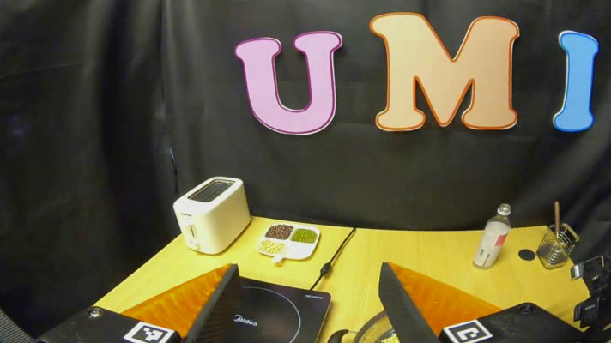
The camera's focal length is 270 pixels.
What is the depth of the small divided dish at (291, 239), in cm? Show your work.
True size ~ 17.2 cm
Edge pixels: (255, 247), (320, 235)
Size in the image = sqrt((320 - 255)**2 + (247 - 235)**2) = 66 px
Distance = focal length * true size / size in the image = 270 * 17.2 / 66 = 70.4 cm
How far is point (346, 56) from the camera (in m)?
0.600
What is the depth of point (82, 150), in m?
0.591
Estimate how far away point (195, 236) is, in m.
0.600
